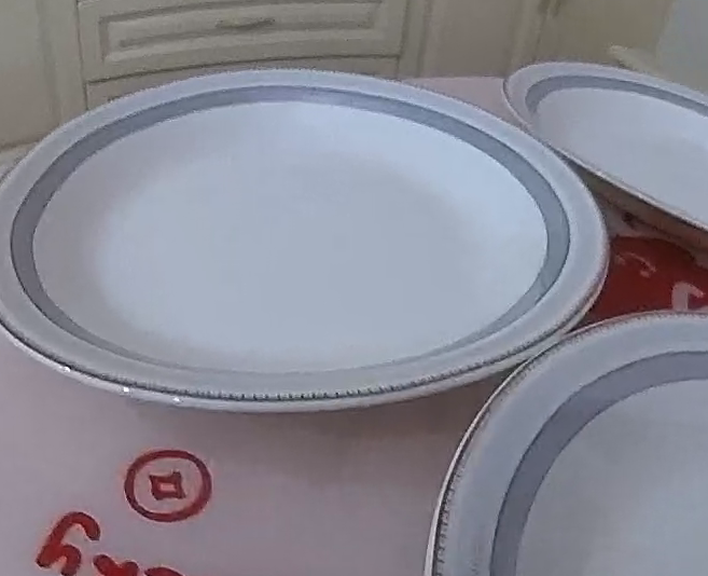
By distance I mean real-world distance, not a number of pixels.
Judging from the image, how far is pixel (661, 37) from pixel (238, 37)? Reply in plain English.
My estimate is 1.13 meters.
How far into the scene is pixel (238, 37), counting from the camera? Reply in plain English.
Roughly 1.50 meters.
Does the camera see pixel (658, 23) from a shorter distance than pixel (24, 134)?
No
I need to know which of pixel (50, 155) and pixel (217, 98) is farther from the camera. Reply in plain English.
Pixel (217, 98) is further.
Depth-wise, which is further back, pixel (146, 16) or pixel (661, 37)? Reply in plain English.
I think pixel (661, 37).
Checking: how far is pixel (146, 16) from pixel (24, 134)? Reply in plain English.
Estimated: 0.39 meters.
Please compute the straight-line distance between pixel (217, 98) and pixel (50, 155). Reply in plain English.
roughly 0.06 meters
